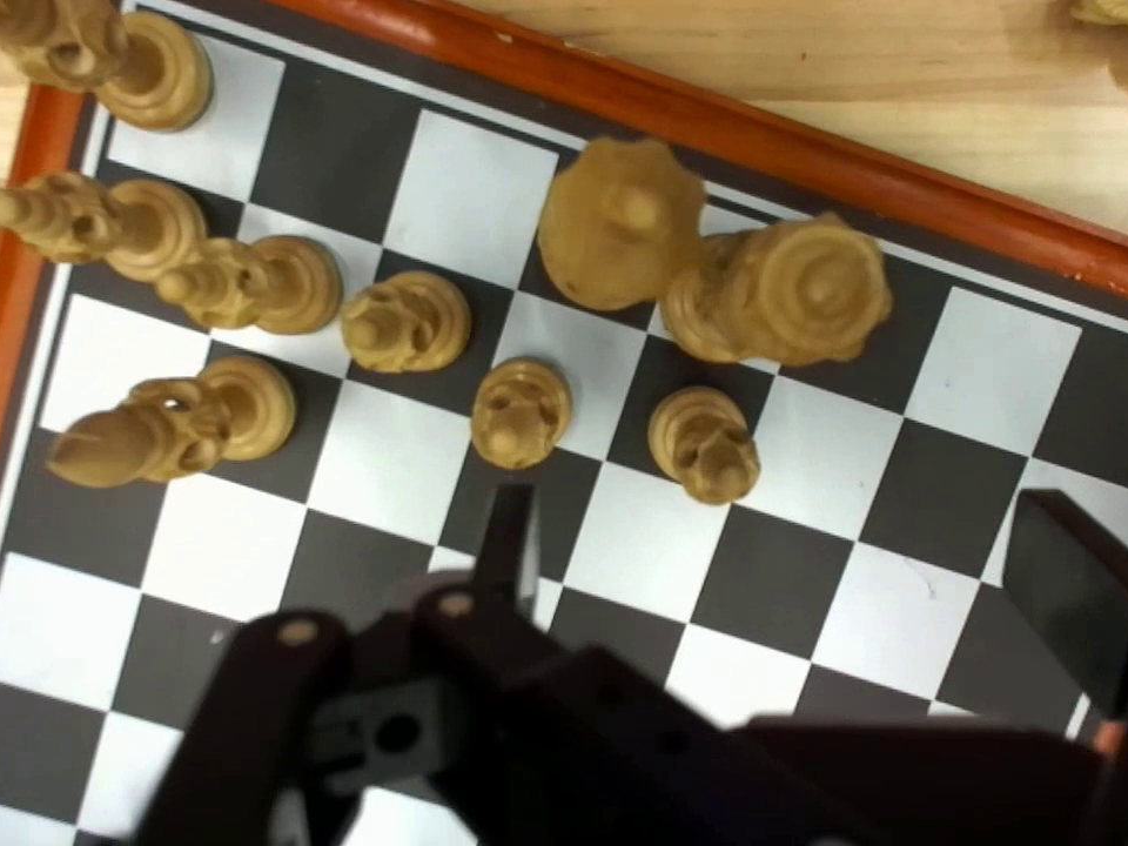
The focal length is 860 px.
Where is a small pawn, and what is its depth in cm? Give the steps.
Pixel: (519, 413)
Edge pixels: (477, 393), (561, 435)
Apparent size = sqrt((561 - 477)^2 + (435 - 393)^2) = 94 px
Real size ≈ 2.5 cm
Distance = focal length * real size / apparent size = 860 * 2.5 / 94 = 22.9 cm
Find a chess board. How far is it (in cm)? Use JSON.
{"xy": [807, 603], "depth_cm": 26.0}
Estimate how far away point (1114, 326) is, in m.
0.25
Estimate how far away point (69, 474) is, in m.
0.17
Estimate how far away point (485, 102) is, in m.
0.24
